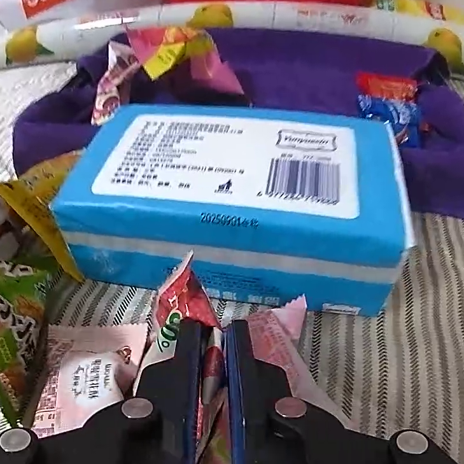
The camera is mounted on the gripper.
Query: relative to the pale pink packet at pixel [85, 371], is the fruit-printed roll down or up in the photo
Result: up
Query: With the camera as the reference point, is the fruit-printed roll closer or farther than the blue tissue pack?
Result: farther
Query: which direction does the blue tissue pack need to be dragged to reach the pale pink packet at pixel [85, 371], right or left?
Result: left
